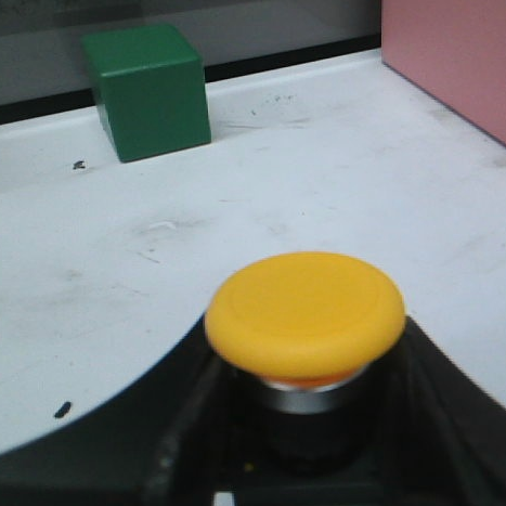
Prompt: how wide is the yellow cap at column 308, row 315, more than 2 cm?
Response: yes

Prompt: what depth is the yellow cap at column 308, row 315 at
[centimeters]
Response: 9.6 cm

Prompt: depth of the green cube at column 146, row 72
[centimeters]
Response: 24.6 cm

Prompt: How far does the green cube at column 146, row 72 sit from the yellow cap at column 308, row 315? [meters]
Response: 0.190 m

